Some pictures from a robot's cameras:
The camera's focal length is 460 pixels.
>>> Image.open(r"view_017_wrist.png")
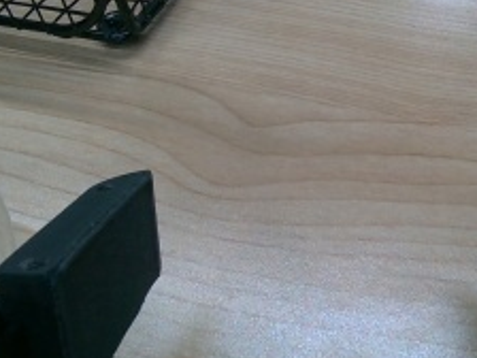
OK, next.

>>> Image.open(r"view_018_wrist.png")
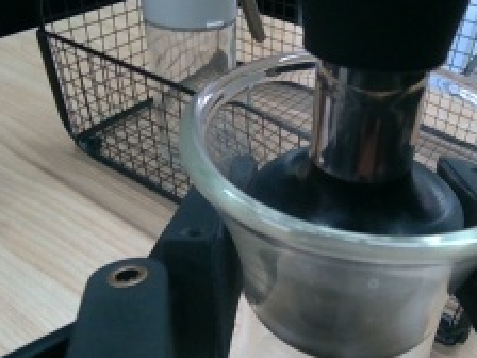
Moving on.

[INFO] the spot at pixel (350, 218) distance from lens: 2.6 in
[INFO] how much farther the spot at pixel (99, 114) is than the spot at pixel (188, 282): 14.1 in
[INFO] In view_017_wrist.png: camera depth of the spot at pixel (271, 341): 4.4 in
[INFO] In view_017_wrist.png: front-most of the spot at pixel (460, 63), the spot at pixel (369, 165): the spot at pixel (369, 165)
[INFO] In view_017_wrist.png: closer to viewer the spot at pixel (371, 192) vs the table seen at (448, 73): the spot at pixel (371, 192)
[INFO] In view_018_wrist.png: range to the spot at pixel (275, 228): 2.3 in
